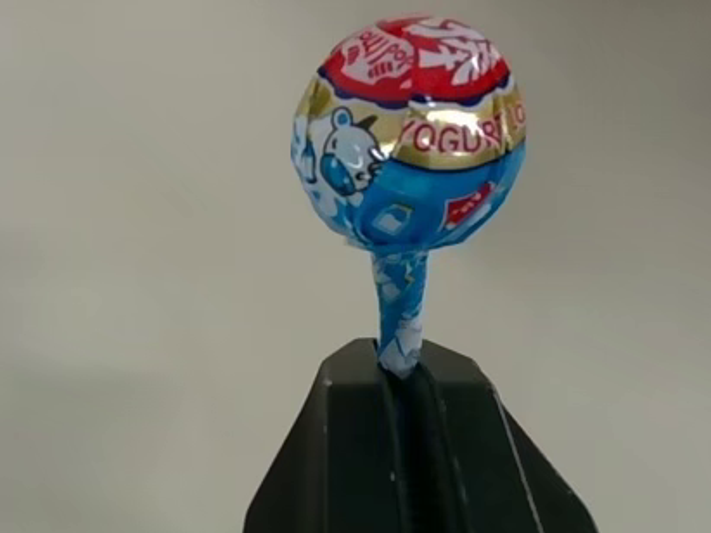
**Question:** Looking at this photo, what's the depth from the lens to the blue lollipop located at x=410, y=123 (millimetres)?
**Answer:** 73

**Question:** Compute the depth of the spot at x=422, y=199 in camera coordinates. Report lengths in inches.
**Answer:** 2.9

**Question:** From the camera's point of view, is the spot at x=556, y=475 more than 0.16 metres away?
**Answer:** Nope

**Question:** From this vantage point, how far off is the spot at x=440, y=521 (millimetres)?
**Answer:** 64

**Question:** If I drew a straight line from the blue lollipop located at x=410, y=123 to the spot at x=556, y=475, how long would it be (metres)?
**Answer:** 0.039

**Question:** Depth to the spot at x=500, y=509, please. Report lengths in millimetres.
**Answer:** 63

